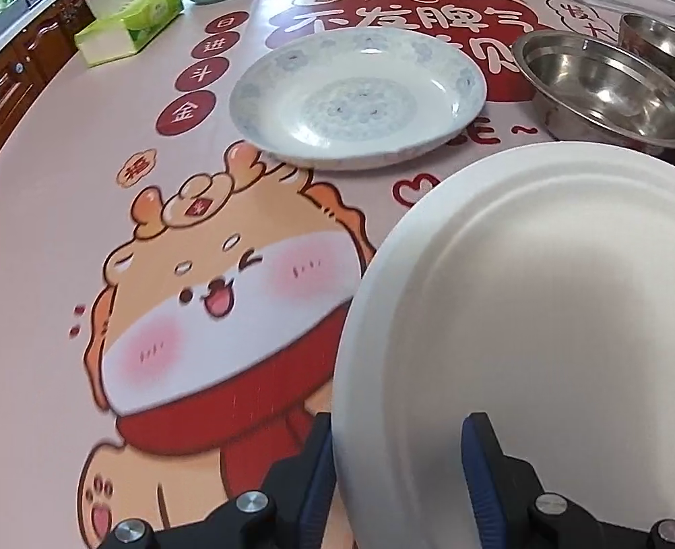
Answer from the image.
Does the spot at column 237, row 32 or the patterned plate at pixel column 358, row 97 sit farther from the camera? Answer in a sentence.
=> In this photo, of the spot at column 237, row 32 and the patterned plate at pixel column 358, row 97, the more distant one is the spot at column 237, row 32.
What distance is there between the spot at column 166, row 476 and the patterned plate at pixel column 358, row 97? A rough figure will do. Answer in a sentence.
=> A string stretched from the spot at column 166, row 476 to the patterned plate at pixel column 358, row 97 would measure 28 cm.
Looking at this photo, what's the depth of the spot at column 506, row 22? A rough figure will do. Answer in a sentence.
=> The camera depth at the spot at column 506, row 22 is 38 cm.
